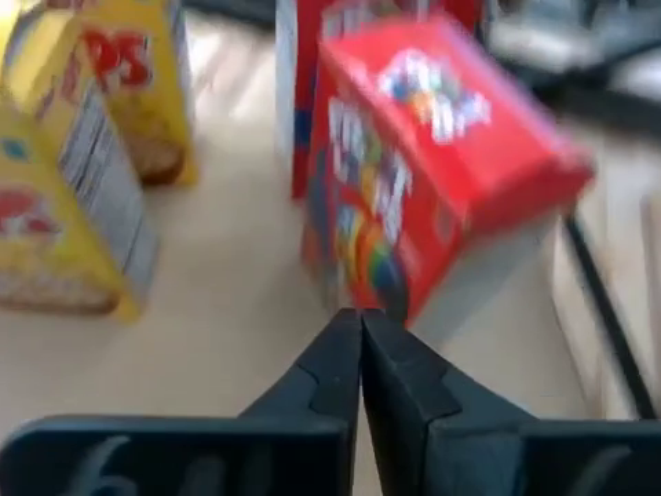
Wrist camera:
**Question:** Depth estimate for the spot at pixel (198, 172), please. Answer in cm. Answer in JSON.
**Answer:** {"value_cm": 24.0}

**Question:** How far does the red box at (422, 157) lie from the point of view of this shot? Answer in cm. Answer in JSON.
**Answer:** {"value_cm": 10.6}

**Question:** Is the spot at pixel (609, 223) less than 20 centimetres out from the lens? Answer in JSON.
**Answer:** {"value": false}

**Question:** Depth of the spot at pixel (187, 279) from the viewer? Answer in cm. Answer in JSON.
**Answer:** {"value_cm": 21.4}

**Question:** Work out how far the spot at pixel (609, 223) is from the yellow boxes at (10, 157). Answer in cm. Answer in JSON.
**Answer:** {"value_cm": 50.0}

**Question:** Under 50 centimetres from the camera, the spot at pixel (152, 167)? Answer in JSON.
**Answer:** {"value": true}

